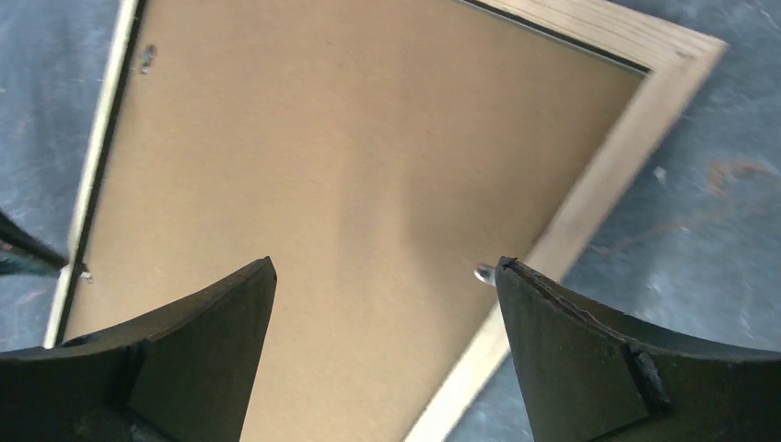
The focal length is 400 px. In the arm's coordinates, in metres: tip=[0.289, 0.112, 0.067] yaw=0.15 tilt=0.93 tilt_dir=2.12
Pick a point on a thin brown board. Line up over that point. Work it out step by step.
Thin brown board: at (354, 106)
Spot straight below the gripper: (440, 249)
Gap right in the image ≈ -0.049 m
Gap up in the image ≈ 0.077 m
Image right, in the arm's axes = (cos(yaw), sin(yaw)) = (cos(0.15), sin(0.15)) = (0.989, 0.149)
Image up, in the arm's axes = (-sin(yaw), cos(yaw)) = (-0.149, 0.989)
Move = gap right · image right + gap up · image up = -0.049 · (0.989, 0.149) + 0.077 · (-0.149, 0.989) = (-0.060, 0.069) m
Goal = tip + move = (0.289, 0.112) + (-0.060, 0.069) = (0.229, 0.181) m
Length of the move = √((-0.060)² + 0.069²) = 0.091 m
Already lined up (within 0.02 m)? 0.091 ≥ 0.02, so no
